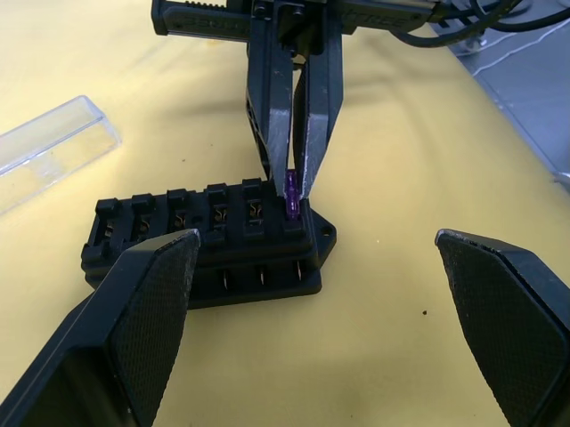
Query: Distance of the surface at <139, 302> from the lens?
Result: 0.064 metres
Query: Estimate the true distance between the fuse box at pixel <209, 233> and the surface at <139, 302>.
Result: 0.068 metres
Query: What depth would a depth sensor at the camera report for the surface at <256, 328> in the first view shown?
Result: 0.135 metres
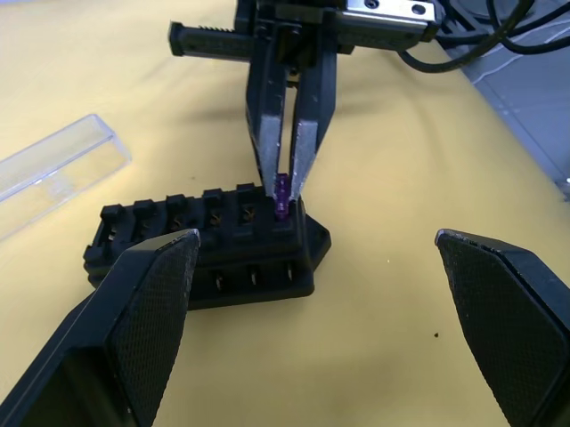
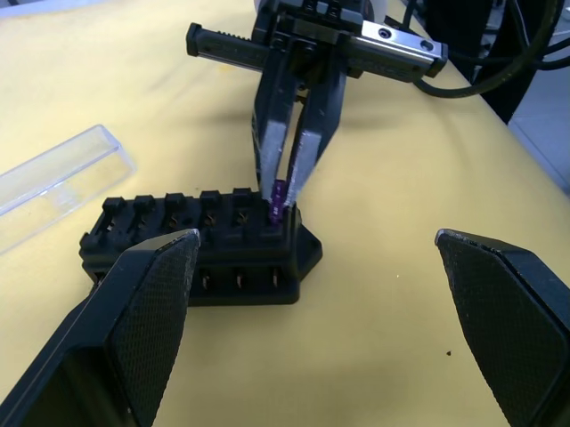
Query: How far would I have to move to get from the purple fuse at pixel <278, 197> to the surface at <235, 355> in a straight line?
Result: 0.064 metres
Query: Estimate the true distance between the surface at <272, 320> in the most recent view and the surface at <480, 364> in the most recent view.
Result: 0.080 metres
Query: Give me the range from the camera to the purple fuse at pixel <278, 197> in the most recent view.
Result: 0.143 metres
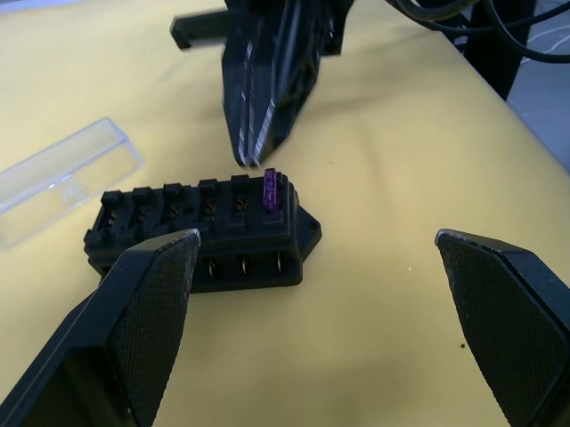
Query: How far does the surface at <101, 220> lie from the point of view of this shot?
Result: 0.161 metres
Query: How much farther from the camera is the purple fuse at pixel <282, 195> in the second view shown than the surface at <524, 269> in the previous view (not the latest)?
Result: 0.067 metres
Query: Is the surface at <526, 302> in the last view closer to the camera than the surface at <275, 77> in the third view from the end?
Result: yes
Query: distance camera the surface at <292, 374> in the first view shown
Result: 0.123 metres
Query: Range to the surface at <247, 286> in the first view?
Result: 0.139 metres
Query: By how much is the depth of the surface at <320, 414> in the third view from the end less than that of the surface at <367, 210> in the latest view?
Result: 0.054 metres
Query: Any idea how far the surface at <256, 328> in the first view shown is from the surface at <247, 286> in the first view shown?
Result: 0.017 metres
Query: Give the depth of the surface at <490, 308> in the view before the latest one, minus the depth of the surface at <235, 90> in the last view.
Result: -0.045 metres
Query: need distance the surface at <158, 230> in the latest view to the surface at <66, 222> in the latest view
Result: 0.087 metres
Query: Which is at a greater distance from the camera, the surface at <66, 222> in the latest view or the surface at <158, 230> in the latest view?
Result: the surface at <66, 222> in the latest view
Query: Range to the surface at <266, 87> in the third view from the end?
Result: 0.141 metres
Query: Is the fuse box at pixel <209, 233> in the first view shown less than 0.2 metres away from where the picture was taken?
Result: yes
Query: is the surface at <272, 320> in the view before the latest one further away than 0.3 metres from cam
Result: no
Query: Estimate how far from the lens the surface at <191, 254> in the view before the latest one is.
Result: 0.099 metres
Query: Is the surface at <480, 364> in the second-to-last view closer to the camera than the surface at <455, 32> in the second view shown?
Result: yes
